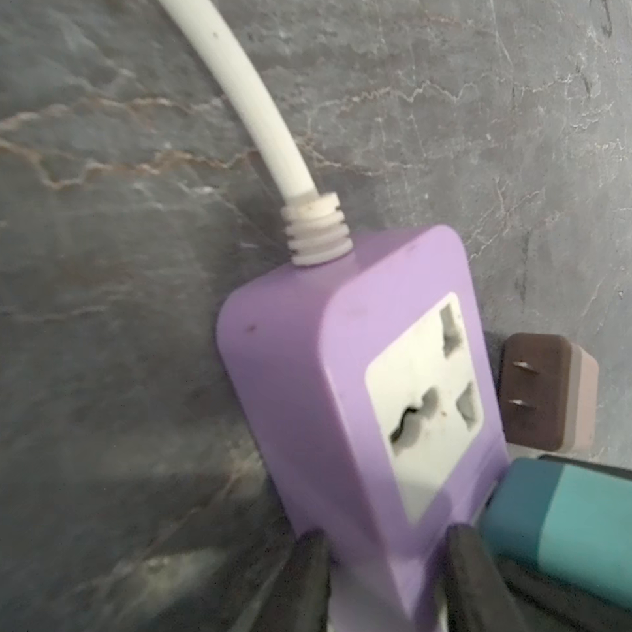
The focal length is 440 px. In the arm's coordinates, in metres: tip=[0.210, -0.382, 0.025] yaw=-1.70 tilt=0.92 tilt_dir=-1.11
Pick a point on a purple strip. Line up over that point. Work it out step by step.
Purple strip: pixel (350, 360)
Going straight down, the gripper lands at: (372, 558)
Offset right in the picture ~ -0.017 m
Offset up in the picture ~ 0.042 m
Picture right, in the arm's axes = (cos(yaw), sin(yaw)) = (cos(-1.70), sin(-1.70)) = (-0.129, -0.992)
Picture up, in the arm's axes = (-sin(yaw), cos(yaw)) = (0.992, -0.129)
Move = offset right * picture right + offset up * picture up = -0.017 * (-0.129, -0.992) + 0.042 * (0.992, -0.129) = (0.044, 0.011) m
Goal = tip + move = (0.210, -0.382) + (0.044, 0.011) = (0.254, -0.371) m
Distance to move = sqrt(0.044**2 + 0.011**2) = 0.045 m
Lined up already (within 0.02 m)? 0.045 >= 0.02, so no
